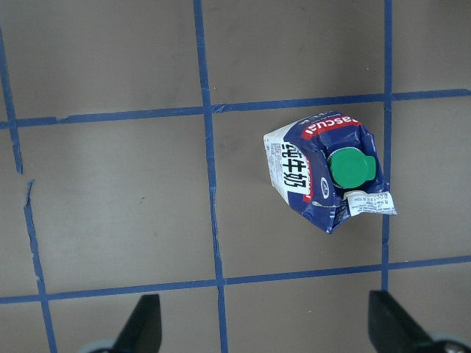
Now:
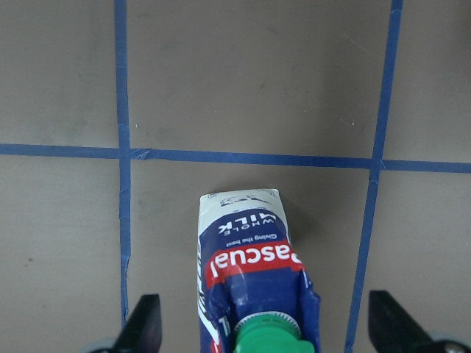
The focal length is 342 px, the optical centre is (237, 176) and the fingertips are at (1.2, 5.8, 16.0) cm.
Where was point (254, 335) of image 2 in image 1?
[340, 155]
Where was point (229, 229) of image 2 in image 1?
[308, 120]
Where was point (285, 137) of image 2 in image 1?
[320, 85]
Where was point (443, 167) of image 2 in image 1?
[437, 94]
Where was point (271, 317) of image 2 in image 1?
[347, 148]
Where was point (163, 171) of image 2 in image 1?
[235, 120]
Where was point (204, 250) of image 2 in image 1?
[294, 136]
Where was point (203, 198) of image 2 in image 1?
[266, 136]
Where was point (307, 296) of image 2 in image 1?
[365, 136]
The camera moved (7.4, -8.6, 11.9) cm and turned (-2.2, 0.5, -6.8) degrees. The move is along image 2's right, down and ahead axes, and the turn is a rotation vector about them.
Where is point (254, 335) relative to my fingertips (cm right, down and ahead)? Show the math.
Match in image 1: (340, 155)
Lens distortion: small
With the camera's turn undone = (340, 155) rotated by (2.2, -0.5, 6.8) degrees = (340, 154)
Shift in y = 154 - 335 = -181 px
Pixels from centre = 154 - 176 = -22 px
Depth = (focal length * move down - pixels from centre * move ahead) / shift = (342 * (-8.6) - (-22) * 11.9) / (-181) = (-2941.2 - (-261.8)) / (-181) = -2679.4 / (-181) = 14.8 cm
Right of the camera = (x - centre x) * depth / focal length = (254 - 237) * 14.8 / 342 = 0.7 cm
Down from the camera = (y - centre y) * depth / focal length = (335 - 176) * 14.8 / 342 = 6.9 cm
Offset = (right, down, depth) - fingertips = (0.7, 6.9, 14.8) - (1.2, 5.8, 16.0) = (-0.5, 1.1, -1.2) cm
Between the fingers? yes
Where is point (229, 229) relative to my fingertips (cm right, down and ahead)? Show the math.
Match in image 1: (308, 120)
Lens distortion: small
With the camera's turn undone = (308, 120) rotated by (2.2, -0.5, 6.8) degrees = (312, 115)
Shift in y = 115 - 229 = -114 px
Pixels from centre = 115 - 176 = -61 px
Depth = (focal length * move down - pixels from centre * move ahead) / shift = (342 * (-8.6) - (-61) * 11.9) / (-114) = (-2941.2 - (-725.9)) / (-114) = -2215.3 / (-114) = 19.4 cm
Right of the camera = (x - centre x) * depth / focal length = (229 - 237) * 19.4 / 342 = -0.5 cm
Down from the camera = (y - centre y) * depth / focal length = (229 - 176) * 19.4 / 342 = 3.0 cm
Offset = (right, down, depth) - fingertips = (-0.5, 3.0, 19.4) - (1.2, 5.8, 16.0) = (-1.7, -2.8, 3.4) cm
Between the fingers? no
